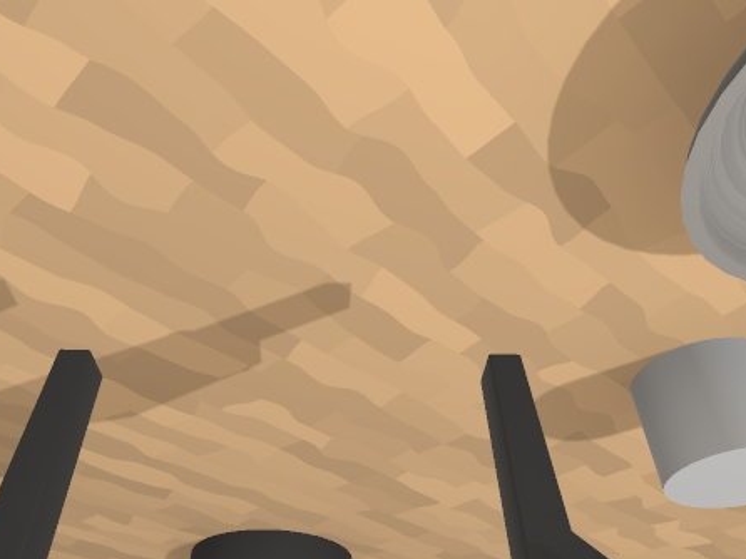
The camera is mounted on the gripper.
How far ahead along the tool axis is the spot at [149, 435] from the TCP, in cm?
Estimated 4.2 cm.
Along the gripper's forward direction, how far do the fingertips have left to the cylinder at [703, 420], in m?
0.015 m more.
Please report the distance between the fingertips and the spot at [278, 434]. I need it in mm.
110 mm from the fingertips.
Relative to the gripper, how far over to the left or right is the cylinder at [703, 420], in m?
I'd say 0.115 m to the right.
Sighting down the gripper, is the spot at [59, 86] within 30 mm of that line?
no
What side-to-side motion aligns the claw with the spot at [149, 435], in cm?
It's 6.1 cm to the left.
